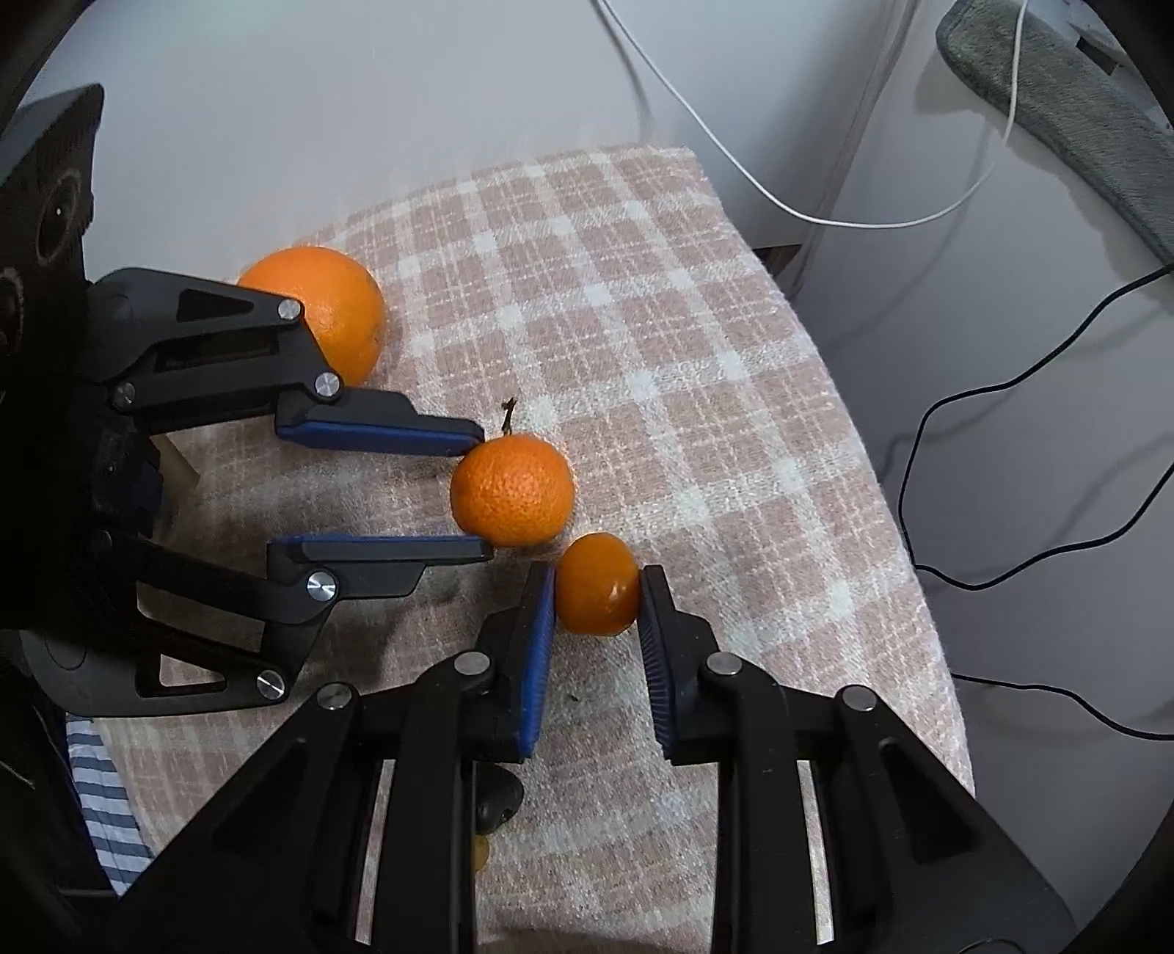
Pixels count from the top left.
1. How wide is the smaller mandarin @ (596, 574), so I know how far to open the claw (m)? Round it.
approx. 0.02 metres
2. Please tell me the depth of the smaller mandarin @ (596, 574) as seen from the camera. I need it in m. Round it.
approx. 0.11 metres
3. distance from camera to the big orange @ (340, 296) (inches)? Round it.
approx. 5 inches
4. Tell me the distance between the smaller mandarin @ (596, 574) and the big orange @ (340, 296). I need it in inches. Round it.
approx. 5 inches
